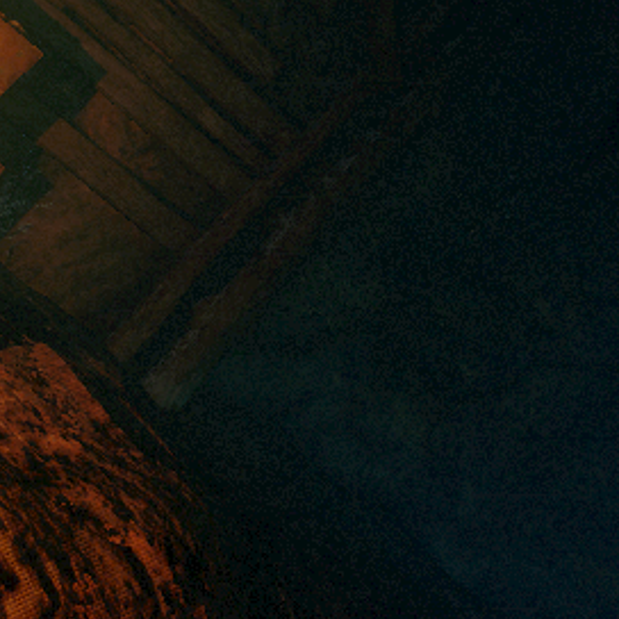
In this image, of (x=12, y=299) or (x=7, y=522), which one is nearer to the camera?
(x=7, y=522)

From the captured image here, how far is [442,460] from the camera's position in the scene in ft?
24.5

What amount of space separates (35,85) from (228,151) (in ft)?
4.66

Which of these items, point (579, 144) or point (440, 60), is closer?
point (440, 60)

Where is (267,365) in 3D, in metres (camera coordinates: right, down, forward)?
(-0.30, 0.43, 6.66)

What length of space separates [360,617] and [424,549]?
2.74 metres

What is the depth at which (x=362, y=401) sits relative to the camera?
23.3 feet

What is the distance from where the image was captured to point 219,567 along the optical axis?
3.70 meters

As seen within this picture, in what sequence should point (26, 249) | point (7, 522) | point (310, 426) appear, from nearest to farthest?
point (7, 522)
point (26, 249)
point (310, 426)

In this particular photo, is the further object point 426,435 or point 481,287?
point 426,435

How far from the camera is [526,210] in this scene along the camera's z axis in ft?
20.3

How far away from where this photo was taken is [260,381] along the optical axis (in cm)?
669

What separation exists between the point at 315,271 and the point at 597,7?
3338mm

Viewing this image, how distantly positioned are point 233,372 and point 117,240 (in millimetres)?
1594

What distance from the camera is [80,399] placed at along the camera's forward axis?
4.07 meters

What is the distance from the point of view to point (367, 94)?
5.36m

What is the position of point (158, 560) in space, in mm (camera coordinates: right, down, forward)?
(-550, 964, 3302)

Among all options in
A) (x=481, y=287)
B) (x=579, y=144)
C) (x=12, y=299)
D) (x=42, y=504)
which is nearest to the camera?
(x=42, y=504)

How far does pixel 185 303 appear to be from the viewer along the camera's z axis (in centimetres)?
610

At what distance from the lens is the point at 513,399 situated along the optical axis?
720 centimetres

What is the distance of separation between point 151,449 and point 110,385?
2.19ft

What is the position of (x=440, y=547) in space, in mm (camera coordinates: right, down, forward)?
(1364, 2296, 7565)

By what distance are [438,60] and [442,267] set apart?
6.20 feet
